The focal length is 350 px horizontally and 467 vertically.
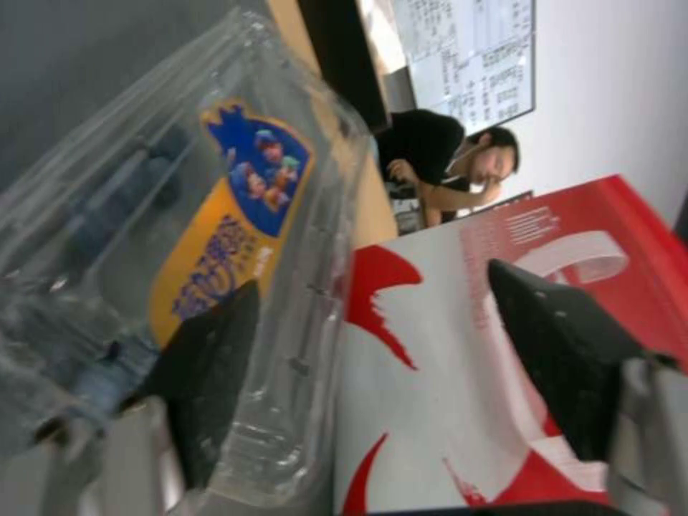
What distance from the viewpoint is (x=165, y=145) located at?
18.7 cm

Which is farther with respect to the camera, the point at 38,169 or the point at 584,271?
the point at 584,271

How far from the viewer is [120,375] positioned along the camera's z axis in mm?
139

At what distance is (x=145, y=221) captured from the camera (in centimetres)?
16.6

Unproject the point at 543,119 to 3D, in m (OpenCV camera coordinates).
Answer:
(1.490, -0.798, 2.582)

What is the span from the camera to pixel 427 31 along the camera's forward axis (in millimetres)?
2347

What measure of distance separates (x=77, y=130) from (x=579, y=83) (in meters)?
3.006

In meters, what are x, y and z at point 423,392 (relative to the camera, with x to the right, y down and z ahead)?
(0.065, 0.078, 0.284)

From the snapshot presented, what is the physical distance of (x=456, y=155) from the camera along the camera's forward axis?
1746 mm

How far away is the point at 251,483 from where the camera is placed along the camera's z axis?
20.3 cm

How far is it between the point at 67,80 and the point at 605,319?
0.199 metres

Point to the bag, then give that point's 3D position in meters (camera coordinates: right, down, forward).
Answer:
(445, 357), at (0.085, 0.059, 0.290)

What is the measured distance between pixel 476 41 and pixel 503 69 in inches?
10.38

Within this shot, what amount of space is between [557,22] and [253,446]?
2.771 m

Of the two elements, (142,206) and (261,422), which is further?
(261,422)

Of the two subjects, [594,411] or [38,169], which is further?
[38,169]

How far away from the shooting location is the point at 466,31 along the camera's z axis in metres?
2.337

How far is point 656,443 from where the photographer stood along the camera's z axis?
0.068 meters
